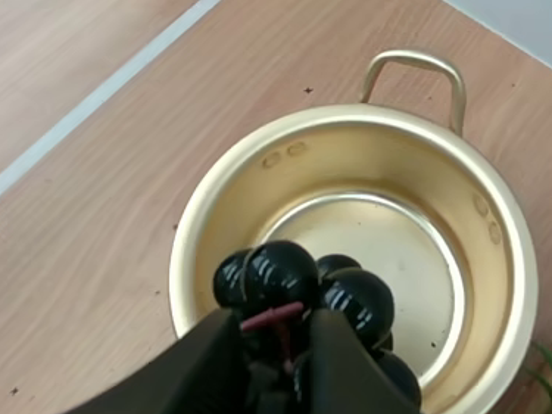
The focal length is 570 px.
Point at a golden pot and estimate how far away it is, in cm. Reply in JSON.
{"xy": [368, 181], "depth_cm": 30.8}
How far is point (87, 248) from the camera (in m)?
0.336
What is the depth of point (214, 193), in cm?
27.1
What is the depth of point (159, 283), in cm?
32.7
